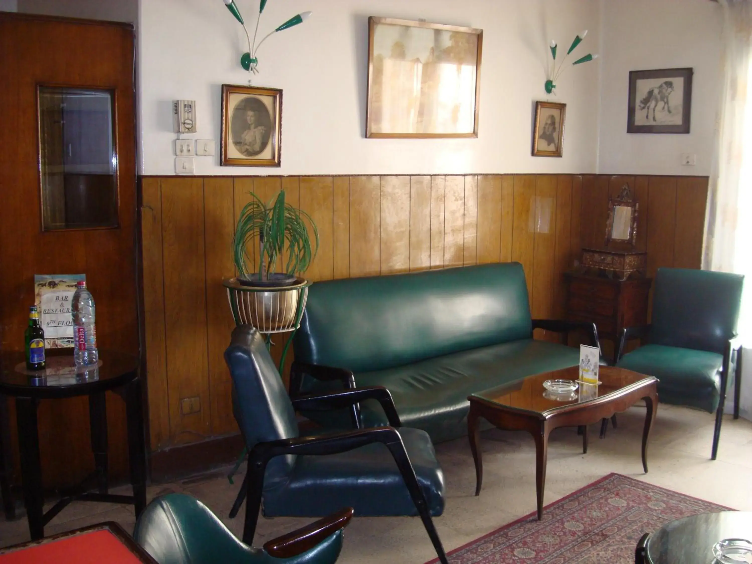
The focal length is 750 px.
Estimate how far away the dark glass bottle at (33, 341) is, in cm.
290.8
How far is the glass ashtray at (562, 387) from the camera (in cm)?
342.4
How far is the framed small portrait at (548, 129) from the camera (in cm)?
512.1
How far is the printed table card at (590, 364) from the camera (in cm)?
348.2
